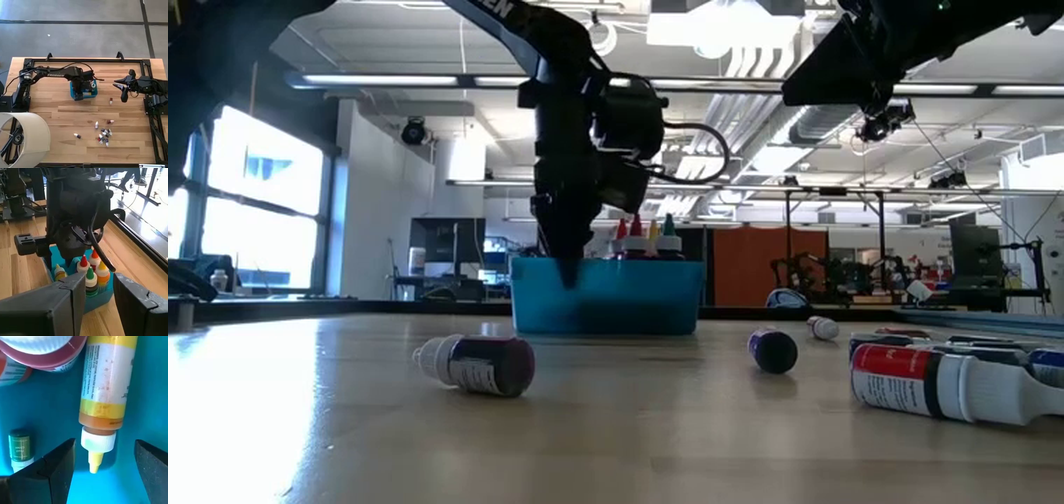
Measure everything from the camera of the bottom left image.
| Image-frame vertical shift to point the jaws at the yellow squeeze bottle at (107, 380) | up |
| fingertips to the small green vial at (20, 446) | left by 2.6 inches / down by 0.1 inches / forward by 0.2 inches |
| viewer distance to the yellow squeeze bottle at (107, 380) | 3.7 inches |
